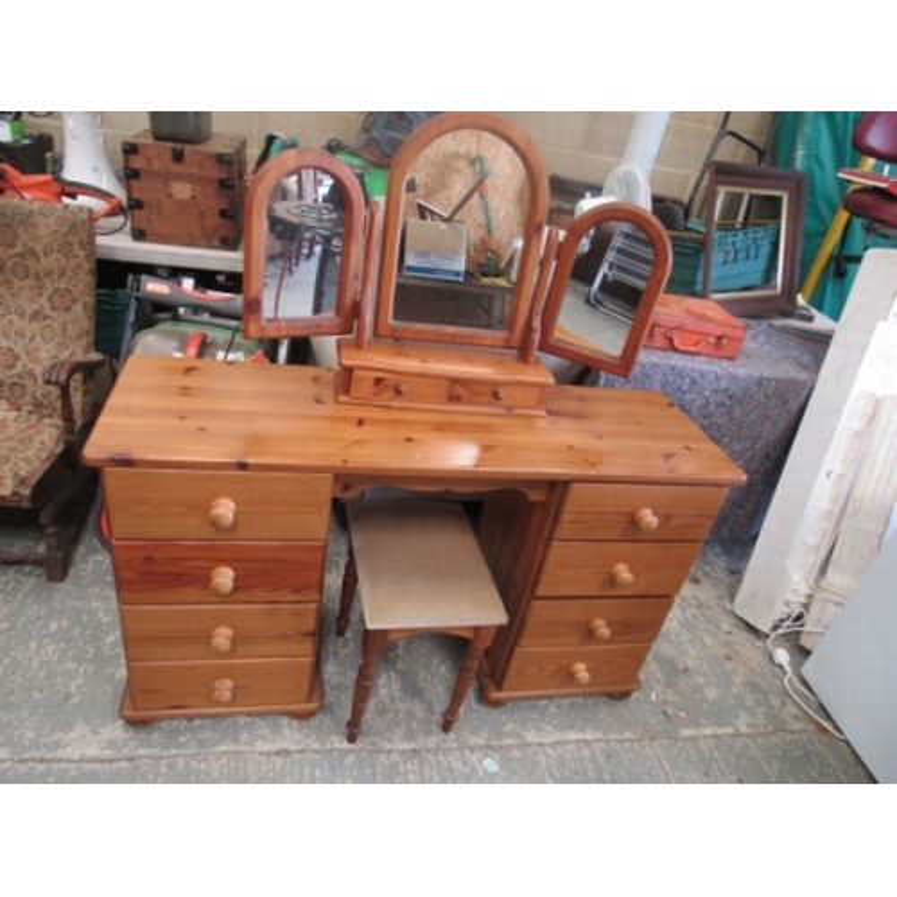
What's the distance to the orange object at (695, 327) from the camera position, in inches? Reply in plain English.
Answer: Along the camera's viewing axis, the orange object at (695, 327) is 97.0 in out.
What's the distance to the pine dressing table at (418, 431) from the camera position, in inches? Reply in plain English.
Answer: Along the camera's viewing axis, the pine dressing table at (418, 431) is 73.3 in out.
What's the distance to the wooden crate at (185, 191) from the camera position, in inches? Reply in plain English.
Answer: Along the camera's viewing axis, the wooden crate at (185, 191) is 102.7 in out.
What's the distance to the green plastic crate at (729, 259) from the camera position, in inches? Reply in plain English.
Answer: Along the camera's viewing axis, the green plastic crate at (729, 259) is 108.5 in out.
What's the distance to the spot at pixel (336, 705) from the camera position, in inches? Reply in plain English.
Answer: Along the camera's viewing axis, the spot at pixel (336, 705) is 84.6 in out.
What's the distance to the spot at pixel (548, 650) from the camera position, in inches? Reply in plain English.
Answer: Along the camera's viewing axis, the spot at pixel (548, 650) is 83.5 in out.
